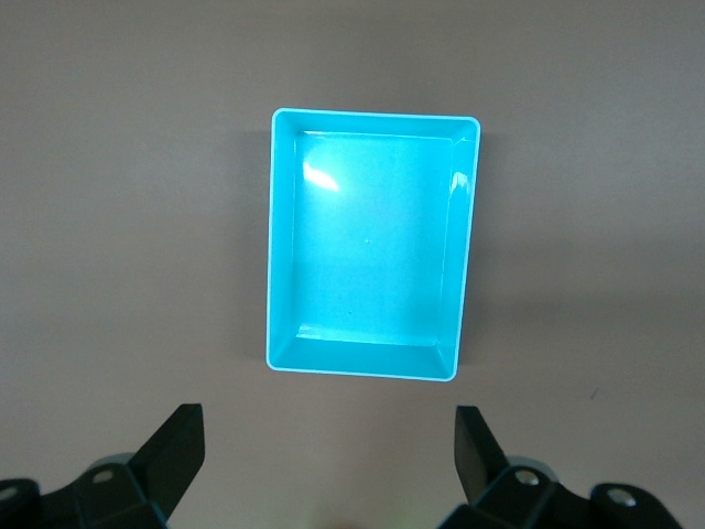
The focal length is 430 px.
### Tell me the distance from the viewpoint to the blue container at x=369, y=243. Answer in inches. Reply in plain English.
It's about 24.1 in away.

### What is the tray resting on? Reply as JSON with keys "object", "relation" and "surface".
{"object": "tray", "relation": "on", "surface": "plain grey surface"}

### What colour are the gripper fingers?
The gripper fingers are black.

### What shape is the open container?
It is rectangular with rounded corners.

